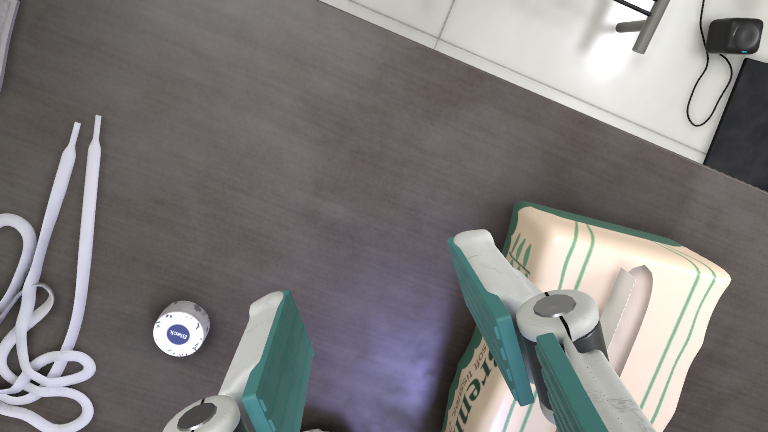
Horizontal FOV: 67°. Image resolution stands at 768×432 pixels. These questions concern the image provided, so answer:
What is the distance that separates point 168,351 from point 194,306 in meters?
0.029

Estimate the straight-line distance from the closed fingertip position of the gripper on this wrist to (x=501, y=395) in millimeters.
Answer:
154

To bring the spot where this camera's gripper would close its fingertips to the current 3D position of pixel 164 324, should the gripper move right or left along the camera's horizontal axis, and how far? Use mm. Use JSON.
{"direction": "left", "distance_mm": 124}

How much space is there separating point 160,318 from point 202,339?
0.026 m

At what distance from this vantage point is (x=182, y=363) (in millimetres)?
353

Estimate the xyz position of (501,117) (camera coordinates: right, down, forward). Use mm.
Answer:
(66, -55, 324)

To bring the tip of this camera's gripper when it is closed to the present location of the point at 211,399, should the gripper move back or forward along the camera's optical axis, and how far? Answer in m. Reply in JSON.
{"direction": "back", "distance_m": 0.038}

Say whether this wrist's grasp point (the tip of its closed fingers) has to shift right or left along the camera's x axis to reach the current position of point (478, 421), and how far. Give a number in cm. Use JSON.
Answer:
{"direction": "right", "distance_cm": 5.0}

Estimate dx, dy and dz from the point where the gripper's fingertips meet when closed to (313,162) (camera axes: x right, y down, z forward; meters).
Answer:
(-0.039, -0.061, 0.155)

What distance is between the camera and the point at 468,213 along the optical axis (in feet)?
1.110

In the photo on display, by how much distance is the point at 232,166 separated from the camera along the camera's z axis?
1.057 feet

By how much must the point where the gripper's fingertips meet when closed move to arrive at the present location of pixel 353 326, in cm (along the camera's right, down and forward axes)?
(-1.8, 3.6, 18.4)

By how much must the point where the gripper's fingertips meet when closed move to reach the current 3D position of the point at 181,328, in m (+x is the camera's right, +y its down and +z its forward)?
(-0.115, 0.033, 0.161)

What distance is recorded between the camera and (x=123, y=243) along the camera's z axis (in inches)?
13.00

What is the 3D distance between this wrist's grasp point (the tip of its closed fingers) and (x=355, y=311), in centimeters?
18.4

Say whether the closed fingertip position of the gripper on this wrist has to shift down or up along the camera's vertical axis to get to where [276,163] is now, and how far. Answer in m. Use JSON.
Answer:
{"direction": "up", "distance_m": 0.060}

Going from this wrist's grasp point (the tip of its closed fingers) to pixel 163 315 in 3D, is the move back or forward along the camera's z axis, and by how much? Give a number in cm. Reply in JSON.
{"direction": "forward", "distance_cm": 15.9}

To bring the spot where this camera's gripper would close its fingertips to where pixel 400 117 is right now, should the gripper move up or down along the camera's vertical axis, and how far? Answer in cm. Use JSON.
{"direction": "up", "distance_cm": 8.6}

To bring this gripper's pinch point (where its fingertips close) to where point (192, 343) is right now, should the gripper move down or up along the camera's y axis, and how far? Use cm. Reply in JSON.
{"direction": "down", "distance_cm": 4.2}

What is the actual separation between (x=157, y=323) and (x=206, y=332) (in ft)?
0.090
